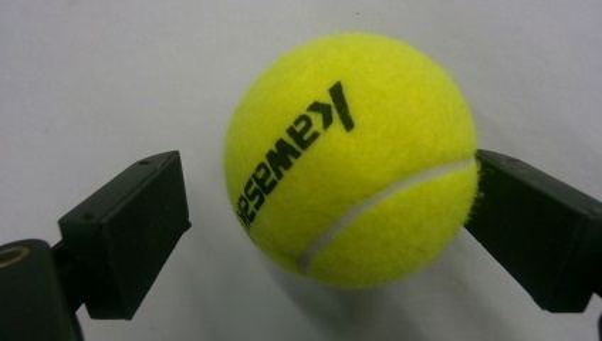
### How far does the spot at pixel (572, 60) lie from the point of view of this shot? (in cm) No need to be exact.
approximately 12 centimetres

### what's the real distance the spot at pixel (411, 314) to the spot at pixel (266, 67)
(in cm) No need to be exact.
approximately 11 centimetres

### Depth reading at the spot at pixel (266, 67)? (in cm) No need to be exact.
approximately 13 centimetres

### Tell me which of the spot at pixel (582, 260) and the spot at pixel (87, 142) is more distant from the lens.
the spot at pixel (87, 142)

